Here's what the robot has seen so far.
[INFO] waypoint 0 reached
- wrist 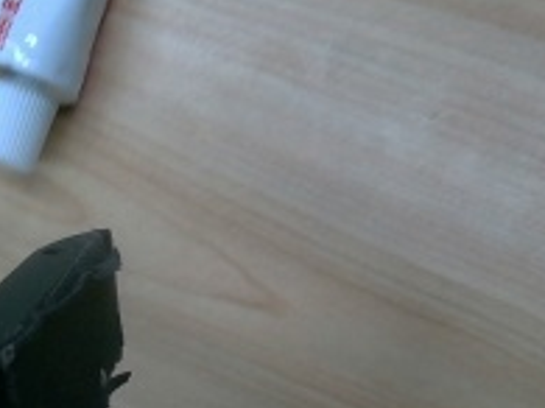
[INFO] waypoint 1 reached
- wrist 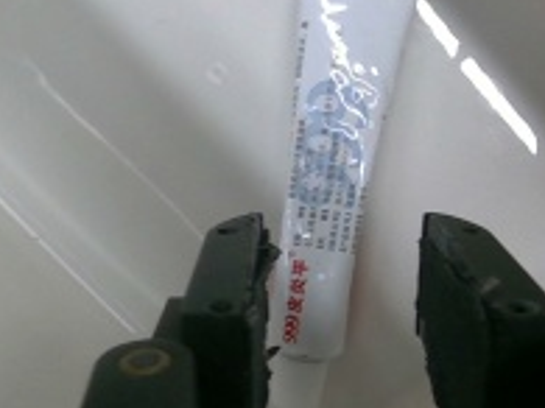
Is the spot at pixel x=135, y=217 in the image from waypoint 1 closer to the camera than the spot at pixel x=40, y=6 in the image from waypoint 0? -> No
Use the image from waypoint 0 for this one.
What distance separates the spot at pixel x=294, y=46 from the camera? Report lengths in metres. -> 0.145
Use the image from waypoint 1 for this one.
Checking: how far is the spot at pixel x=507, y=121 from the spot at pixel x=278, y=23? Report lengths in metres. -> 0.067
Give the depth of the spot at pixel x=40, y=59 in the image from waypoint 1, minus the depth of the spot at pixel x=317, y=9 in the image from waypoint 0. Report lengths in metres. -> 0.033
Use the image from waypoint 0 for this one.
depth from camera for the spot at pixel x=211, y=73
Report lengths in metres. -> 0.145
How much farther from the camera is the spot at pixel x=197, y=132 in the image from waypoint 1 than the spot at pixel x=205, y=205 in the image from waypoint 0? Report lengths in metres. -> 0.033
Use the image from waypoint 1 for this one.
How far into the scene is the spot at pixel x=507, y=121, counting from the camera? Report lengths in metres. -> 0.160
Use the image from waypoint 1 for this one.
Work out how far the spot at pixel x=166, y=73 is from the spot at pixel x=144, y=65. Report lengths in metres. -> 0.007
